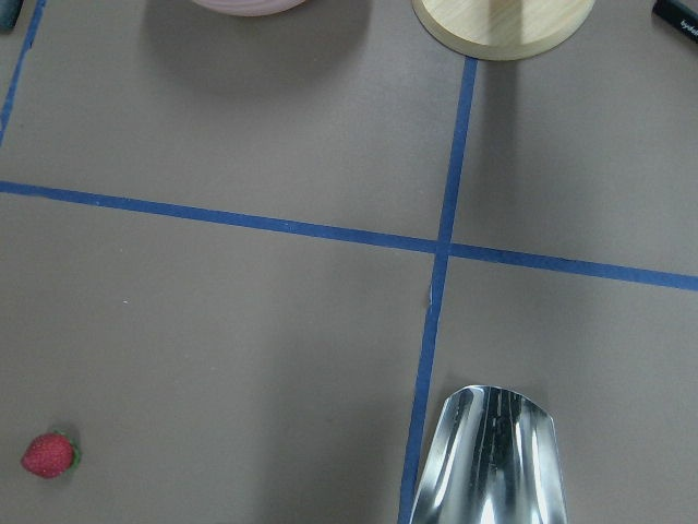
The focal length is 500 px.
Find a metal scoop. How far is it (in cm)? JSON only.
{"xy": [493, 472], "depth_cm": 33.5}
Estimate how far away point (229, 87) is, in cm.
42.9
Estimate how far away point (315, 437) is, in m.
0.37
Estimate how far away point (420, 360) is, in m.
0.37
